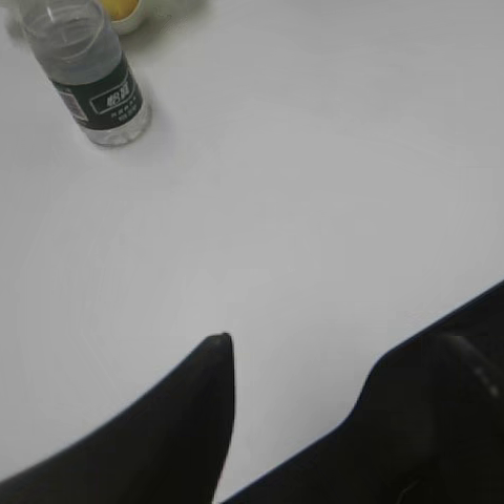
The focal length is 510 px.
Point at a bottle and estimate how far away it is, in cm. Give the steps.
Location: (74, 41)
Edges: (52, 81), (121, 50)
Size in the image = √((121 − 52)² + (81 − 50)²) = 76 px
Physical size ≈ 5.4 cm
Distance from the camera = focal length × physical size / size in the image = 510 × 5.4 / 76 = 36.2 cm
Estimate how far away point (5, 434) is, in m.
0.339
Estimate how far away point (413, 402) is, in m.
1.093
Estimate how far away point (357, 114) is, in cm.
46.4
